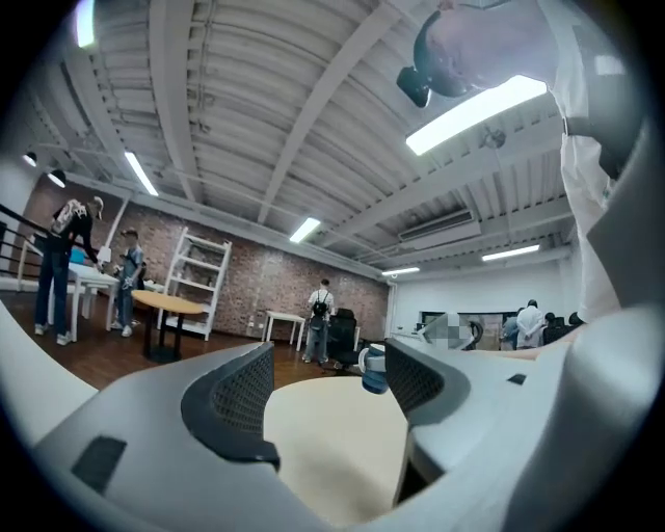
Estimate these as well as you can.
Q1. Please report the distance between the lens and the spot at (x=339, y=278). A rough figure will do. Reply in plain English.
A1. The distance from the camera to the spot at (x=339, y=278) is 515 centimeters.

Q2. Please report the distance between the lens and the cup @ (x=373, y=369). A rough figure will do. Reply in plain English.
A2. The distance from the camera to the cup @ (x=373, y=369) is 26 centimeters.

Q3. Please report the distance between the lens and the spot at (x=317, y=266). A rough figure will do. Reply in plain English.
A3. The distance from the camera to the spot at (x=317, y=266) is 476 centimeters.

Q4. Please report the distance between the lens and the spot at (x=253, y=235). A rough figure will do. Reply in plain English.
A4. The distance from the camera to the spot at (x=253, y=235) is 383 centimeters.

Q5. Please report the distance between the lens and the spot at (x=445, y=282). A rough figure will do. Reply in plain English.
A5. The distance from the camera to the spot at (x=445, y=282) is 461 centimeters.

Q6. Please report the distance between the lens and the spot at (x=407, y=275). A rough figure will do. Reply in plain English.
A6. The distance from the camera to the spot at (x=407, y=275) is 553 centimeters.

